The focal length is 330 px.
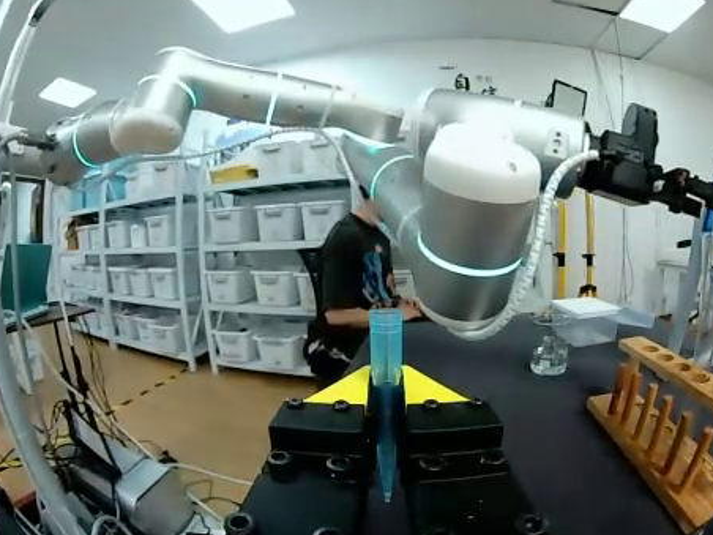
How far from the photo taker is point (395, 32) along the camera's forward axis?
7.164ft

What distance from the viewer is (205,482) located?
108.5 cm

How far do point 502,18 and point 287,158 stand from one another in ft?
6.388

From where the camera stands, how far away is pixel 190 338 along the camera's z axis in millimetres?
2315

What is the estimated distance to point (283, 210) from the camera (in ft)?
6.741

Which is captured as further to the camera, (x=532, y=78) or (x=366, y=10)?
(x=532, y=78)

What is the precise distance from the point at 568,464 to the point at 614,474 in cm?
4.7

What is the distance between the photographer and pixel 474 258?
0.253 metres

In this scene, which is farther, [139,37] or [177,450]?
[139,37]

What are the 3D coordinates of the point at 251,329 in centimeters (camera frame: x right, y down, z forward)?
(-77.3, 45.3, 233.8)

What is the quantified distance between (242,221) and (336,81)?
1.394m

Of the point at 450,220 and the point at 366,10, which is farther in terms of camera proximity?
the point at 366,10

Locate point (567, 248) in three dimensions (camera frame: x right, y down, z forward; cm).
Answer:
(155.6, -12.5, 211.7)

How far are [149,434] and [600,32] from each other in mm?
4156

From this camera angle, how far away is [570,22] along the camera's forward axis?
1.647 m

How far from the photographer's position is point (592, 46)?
1.866 metres

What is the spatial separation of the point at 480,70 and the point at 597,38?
116.1 cm

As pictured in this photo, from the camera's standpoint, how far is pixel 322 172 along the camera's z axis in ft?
6.639

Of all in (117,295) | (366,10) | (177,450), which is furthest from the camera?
(117,295)

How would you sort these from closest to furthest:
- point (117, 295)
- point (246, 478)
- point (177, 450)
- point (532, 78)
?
point (246, 478), point (177, 450), point (532, 78), point (117, 295)

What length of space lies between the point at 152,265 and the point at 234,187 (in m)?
1.372

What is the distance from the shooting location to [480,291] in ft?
0.878

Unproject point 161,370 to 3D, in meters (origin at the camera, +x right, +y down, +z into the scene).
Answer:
(-1.564, 0.826, 2.241)
